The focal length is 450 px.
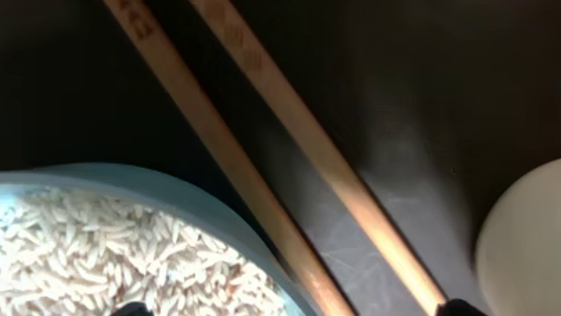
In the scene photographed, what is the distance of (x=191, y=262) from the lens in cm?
12.0

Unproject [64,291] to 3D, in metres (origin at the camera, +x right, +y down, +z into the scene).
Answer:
(-0.059, 0.036, 0.122)

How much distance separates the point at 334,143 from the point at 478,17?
5.0 cm

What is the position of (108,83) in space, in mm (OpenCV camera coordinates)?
(-43, -19, 115)

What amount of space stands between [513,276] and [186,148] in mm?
90

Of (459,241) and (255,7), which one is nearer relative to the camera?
(255,7)

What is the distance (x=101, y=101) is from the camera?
0.382 feet

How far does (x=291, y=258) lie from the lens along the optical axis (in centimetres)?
13.0

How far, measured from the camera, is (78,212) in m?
0.116

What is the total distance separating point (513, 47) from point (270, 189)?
0.076 metres

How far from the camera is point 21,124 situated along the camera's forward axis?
11.7 centimetres

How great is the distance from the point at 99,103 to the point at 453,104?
0.094 metres

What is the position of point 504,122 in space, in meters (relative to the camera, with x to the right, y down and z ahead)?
(0.063, -0.010, 0.124)

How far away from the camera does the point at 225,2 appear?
0.107m

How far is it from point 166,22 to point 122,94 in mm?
22

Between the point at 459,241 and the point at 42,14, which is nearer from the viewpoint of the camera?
the point at 42,14

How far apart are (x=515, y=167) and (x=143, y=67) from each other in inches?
4.20

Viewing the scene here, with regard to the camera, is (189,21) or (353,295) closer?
(189,21)

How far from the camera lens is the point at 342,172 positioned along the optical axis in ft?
0.408

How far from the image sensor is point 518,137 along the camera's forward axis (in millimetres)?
126

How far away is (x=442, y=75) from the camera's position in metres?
0.120
